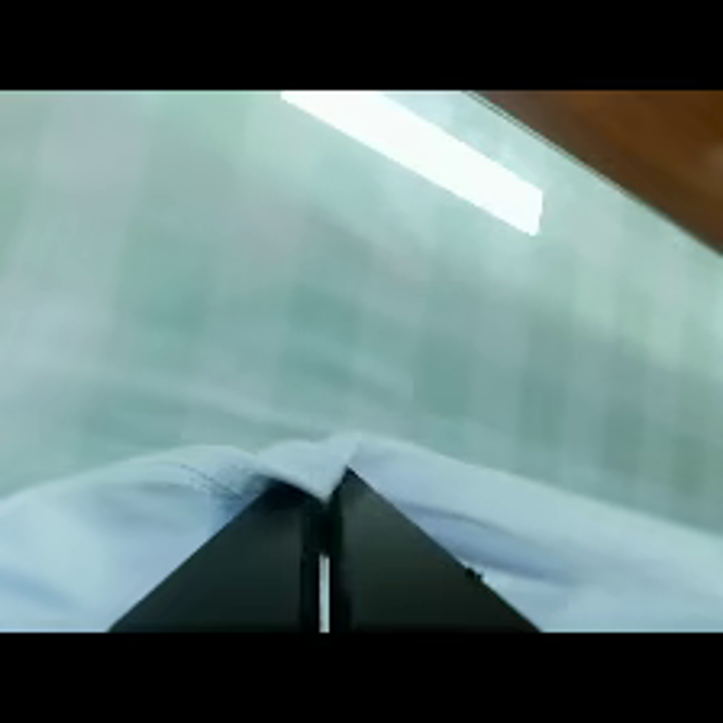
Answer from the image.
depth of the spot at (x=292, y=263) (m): 0.355
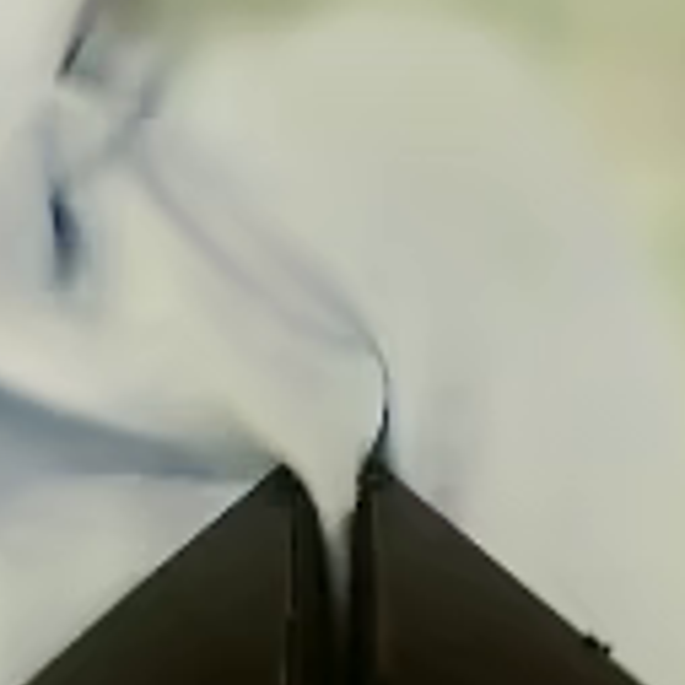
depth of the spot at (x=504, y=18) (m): 0.381
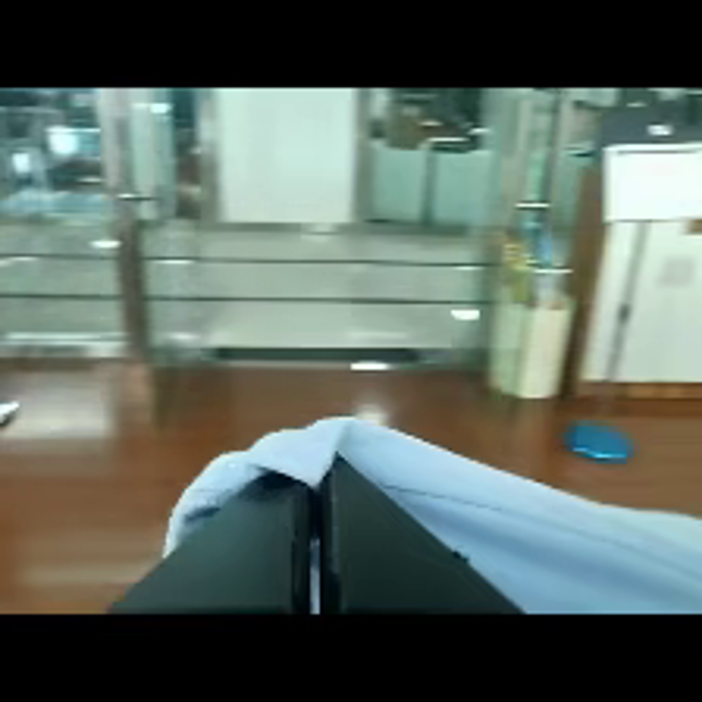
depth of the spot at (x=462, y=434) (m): 1.335
